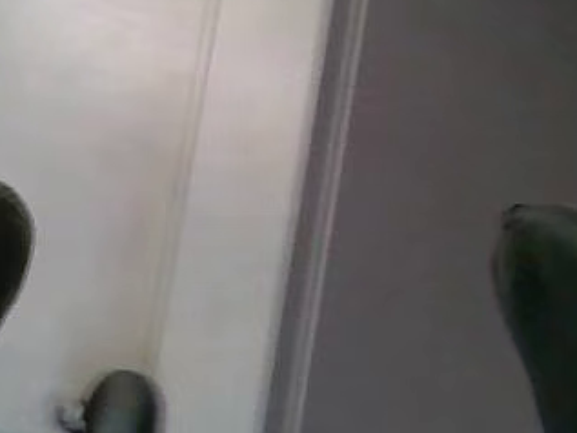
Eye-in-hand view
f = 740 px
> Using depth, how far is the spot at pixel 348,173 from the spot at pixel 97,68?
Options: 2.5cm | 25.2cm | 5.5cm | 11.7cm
25.2cm
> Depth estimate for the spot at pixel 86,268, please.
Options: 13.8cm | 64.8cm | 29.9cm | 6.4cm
64.8cm
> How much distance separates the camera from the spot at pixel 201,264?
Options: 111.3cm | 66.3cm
66.3cm
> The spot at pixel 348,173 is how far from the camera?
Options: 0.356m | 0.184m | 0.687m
0.687m
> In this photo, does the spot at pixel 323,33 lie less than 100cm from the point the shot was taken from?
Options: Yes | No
Yes
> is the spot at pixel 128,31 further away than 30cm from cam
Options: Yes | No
Yes
